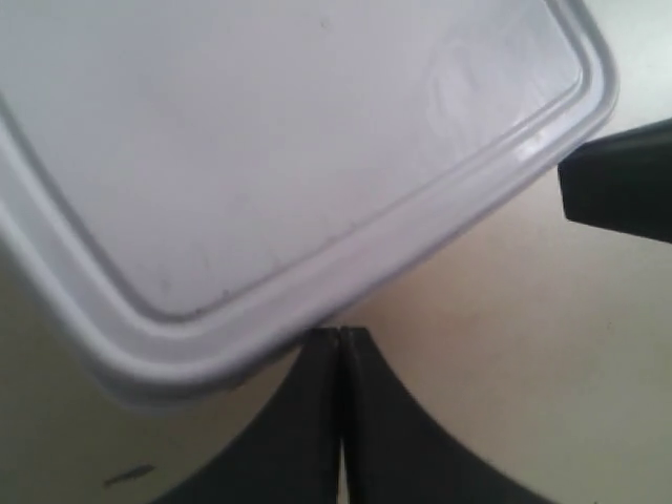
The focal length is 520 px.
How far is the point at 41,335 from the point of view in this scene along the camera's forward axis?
0.507ft

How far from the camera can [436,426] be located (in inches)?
3.04

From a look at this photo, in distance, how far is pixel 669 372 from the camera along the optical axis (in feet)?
0.765

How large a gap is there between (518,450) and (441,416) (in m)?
0.035

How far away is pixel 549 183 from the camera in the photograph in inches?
9.18

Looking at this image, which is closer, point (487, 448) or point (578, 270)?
point (487, 448)

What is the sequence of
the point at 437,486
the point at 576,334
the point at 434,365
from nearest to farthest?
1. the point at 437,486
2. the point at 434,365
3. the point at 576,334

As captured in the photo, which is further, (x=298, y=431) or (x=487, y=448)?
(x=487, y=448)

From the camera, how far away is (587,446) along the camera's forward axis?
211 mm

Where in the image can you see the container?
(284,158)

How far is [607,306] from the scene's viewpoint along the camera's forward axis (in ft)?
0.753

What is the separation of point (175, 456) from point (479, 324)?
4.71 inches

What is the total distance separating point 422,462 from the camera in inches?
2.64

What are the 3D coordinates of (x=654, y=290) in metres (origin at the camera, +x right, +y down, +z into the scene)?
(0.148, 0.028, 0.241)

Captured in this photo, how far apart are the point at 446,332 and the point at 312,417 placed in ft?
0.427

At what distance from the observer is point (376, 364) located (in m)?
0.096

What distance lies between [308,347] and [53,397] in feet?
0.309

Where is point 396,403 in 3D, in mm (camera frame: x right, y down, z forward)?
(10, 28, 83)
